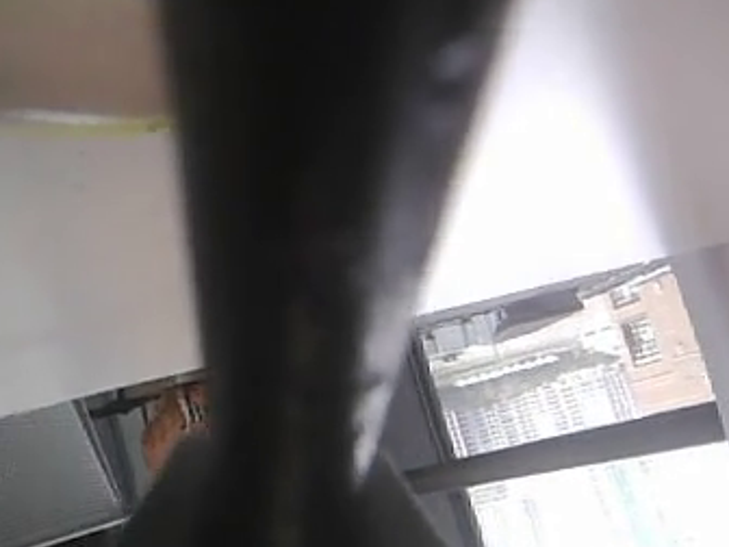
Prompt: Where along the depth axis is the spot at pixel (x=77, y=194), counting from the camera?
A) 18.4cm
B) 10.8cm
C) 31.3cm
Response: A

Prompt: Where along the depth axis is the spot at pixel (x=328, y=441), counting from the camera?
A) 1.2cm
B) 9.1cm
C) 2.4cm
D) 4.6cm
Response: B

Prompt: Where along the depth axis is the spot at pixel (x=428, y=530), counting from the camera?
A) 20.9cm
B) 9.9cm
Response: B

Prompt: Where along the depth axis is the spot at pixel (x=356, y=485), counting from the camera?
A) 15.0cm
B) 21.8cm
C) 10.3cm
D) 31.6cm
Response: C

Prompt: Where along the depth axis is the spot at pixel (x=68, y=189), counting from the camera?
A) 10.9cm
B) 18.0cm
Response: B

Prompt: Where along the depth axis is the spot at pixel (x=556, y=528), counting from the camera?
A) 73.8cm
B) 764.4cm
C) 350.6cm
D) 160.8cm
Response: C

